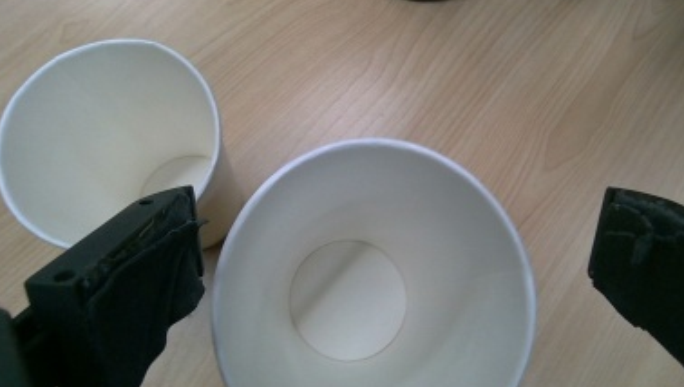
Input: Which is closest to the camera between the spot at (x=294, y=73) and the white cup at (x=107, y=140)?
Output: The closer one is the white cup at (x=107, y=140).
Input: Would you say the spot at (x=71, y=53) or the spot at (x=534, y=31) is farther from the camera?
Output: The spot at (x=534, y=31) is the more distant one.
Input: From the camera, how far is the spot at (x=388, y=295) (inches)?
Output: Close to 8.2 in.
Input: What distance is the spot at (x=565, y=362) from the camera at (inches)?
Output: It's 8.0 in away.
